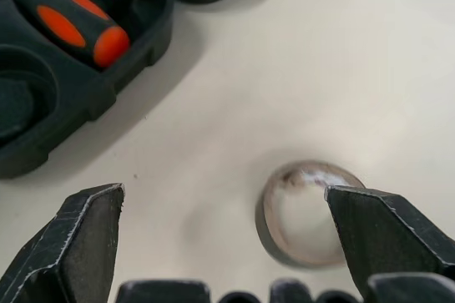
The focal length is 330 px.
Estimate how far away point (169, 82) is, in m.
0.18
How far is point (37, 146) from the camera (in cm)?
14.1
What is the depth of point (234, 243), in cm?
15.3
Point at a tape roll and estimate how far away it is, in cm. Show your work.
Pixel: (300, 213)
Edges: (292, 265), (318, 161)
Size in pixels = √((318 - 292)² + (265 - 161)²) = 107 px
True size ≈ 5.3 cm
Depth = focal length · true size / size in pixels = 330 · 5.3 / 107 = 16.3 cm
